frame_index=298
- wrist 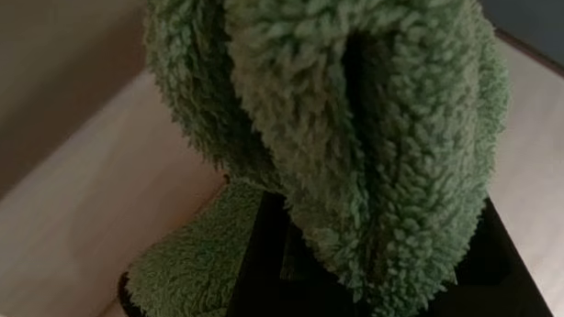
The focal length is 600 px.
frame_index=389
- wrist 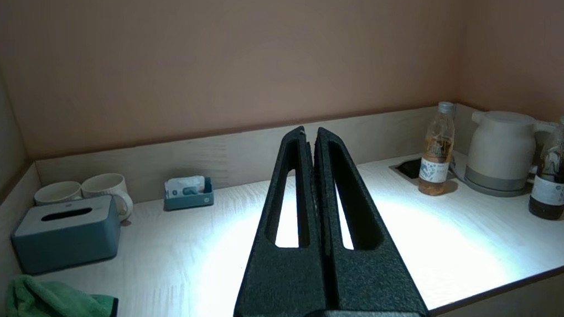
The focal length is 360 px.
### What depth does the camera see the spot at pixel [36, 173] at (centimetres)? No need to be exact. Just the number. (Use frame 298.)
20

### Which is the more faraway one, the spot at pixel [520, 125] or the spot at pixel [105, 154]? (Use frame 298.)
spot at pixel [520, 125]

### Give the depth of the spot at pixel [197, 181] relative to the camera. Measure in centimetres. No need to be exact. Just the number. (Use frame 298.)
33

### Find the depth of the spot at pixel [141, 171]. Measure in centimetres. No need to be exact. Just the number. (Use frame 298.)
26

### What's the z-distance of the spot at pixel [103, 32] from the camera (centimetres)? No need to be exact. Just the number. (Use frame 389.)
74

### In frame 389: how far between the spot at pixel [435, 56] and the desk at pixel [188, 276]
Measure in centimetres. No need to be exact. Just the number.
91

